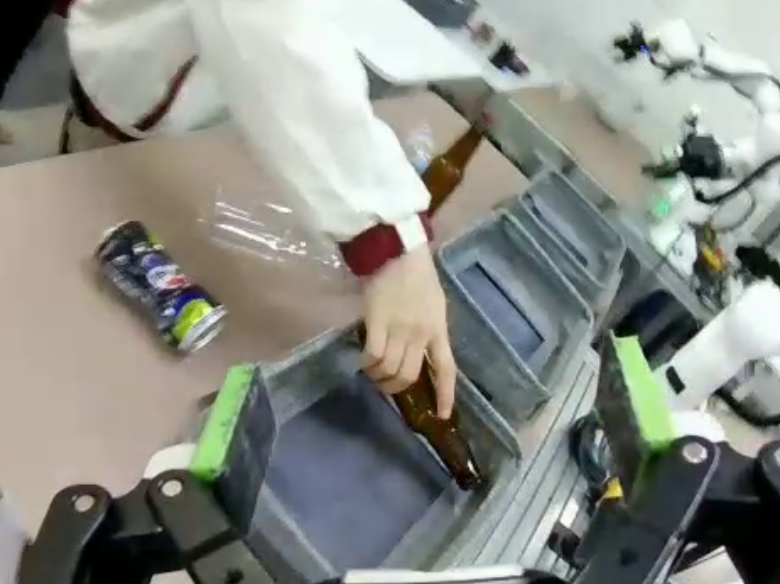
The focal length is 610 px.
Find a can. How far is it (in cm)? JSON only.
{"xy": [144, 274], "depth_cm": 53.5}
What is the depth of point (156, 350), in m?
0.536
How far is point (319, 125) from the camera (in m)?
0.520
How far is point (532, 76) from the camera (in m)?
2.424
